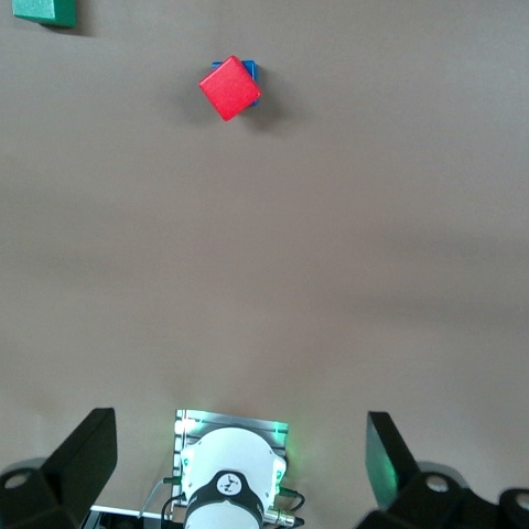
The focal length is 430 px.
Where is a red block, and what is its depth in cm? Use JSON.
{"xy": [230, 88], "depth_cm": 45.7}
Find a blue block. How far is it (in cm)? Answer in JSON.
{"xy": [250, 65], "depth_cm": 49.5}
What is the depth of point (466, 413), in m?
0.71
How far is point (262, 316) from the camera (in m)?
0.66
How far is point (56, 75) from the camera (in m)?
0.55
